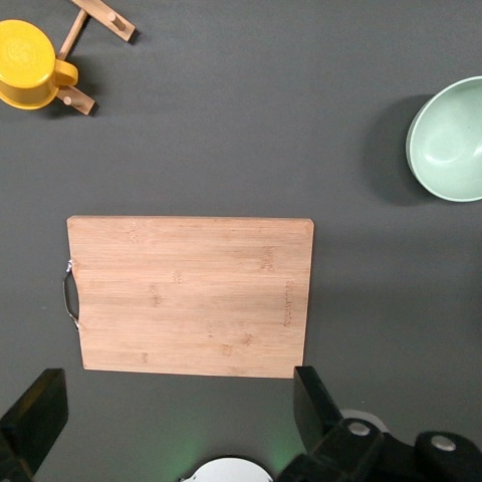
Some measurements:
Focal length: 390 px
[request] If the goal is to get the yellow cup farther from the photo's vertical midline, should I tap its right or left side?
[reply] Right
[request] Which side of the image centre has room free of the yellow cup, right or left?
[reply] Right
